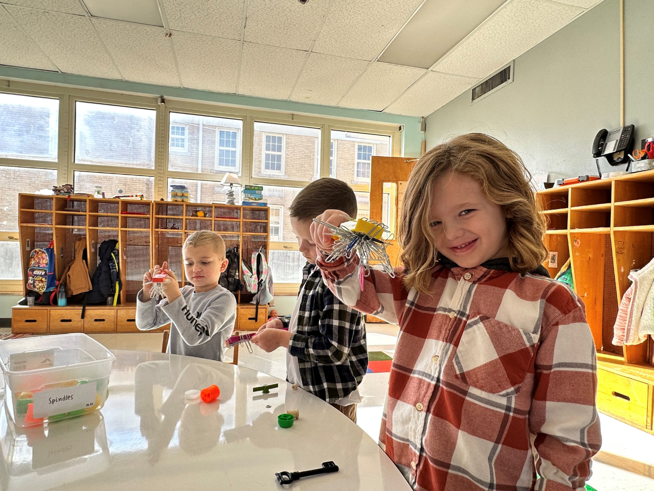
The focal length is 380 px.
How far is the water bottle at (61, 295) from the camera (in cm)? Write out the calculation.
Edge pixels: (62, 283), (62, 306)
Actual span ~ 26.7 cm
Span in pixels = 306 - 283 = 23 px
Distance = focal length * actual span / span in pixels = 380 * 26.7 / 23 = 441.1 cm
